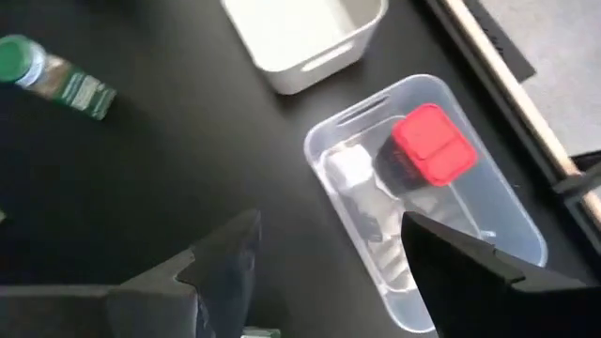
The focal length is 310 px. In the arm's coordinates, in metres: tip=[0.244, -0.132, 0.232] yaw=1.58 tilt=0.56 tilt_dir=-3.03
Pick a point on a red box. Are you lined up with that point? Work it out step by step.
Red box: pixel (437, 146)
Going straight down, the gripper lands at: (329, 230)
Error right in the picture: about 0.091 m
Error up in the picture: about 0.069 m
Picture right, in the arm's axes = (cos(yaw), sin(yaw)) = (cos(1.58), sin(1.58)) = (-0.009, 1.000)
Picture up, in the arm's axes = (-sin(yaw), cos(yaw)) = (-1.000, -0.009)
Move = error right * picture right + error up * picture up = 0.091 * (-0.009, 1.000) + 0.069 * (-1.000, -0.009) = (-0.070, 0.090) m
New position = tip + move = (0.244, -0.132) + (-0.070, 0.090) = (0.174, -0.042) m
Distance to move = sqrt((-0.070)^2 + 0.090^2) = 0.114 m
Lined up (within 0.02 m)? 0.114 >= 0.02, so no
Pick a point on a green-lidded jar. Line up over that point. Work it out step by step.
Green-lidded jar: pixel (34, 69)
Going straight down, the gripper lands at: (329, 230)
Error right in the picture: about -0.272 m
Error up in the picture: about 0.145 m
Picture right, in the arm's axes = (cos(yaw), sin(yaw)) = (cos(1.58), sin(1.58)) = (-0.009, 1.000)
Picture up, in the arm's axes = (-sin(yaw), cos(yaw)) = (-1.000, -0.009)
Move = error right * picture right + error up * picture up = -0.272 * (-0.009, 1.000) + 0.145 * (-1.000, -0.009) = (-0.143, -0.273) m
New position = tip + move = (0.244, -0.132) + (-0.143, -0.273) = (0.101, -0.405) m
Distance to move = sqrt((-0.143)^2 + (-0.273)^2) = 0.308 m
Lined up before moving (within 0.02 m)? 0.308 >= 0.02, so no
